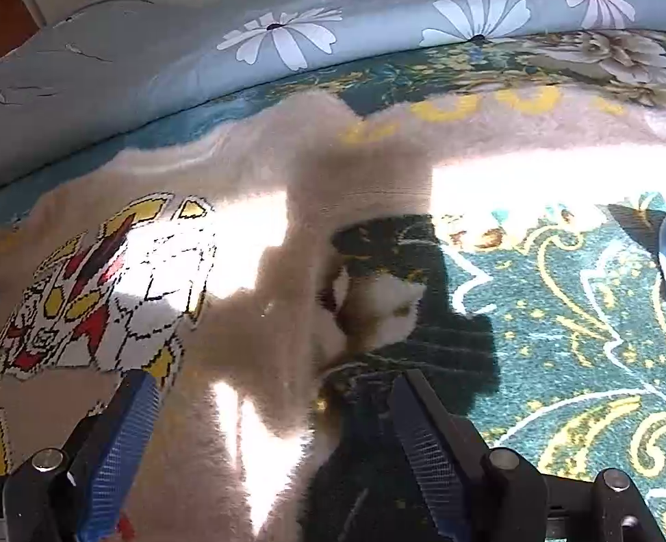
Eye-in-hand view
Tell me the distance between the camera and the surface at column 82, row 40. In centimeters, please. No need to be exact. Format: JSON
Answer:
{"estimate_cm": 94}
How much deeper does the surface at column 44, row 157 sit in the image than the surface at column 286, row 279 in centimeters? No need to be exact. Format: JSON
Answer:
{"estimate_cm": 33}
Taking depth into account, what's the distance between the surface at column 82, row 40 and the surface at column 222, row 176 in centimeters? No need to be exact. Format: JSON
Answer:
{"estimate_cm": 110}
